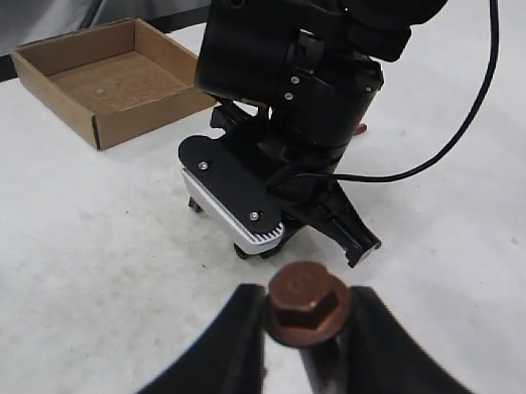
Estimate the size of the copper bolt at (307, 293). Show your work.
Physical size ~ 1.8 cm
Endpoints: (307, 262), (307, 346)
Apparent size = 346 - 262 = 84 px
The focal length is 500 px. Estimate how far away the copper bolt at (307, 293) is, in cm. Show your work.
Distance from the camera = focal length * physical size / apparent size = 500 * 1.8 / 84 = 10.7 cm
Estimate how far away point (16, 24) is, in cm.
62.8
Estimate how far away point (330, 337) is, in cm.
10.1
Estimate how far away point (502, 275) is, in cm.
43.2
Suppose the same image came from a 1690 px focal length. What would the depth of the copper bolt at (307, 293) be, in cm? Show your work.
Distance from the camera = focal length * physical size / apparent size = 1690 * 1.8 / 84 = 36.2 cm
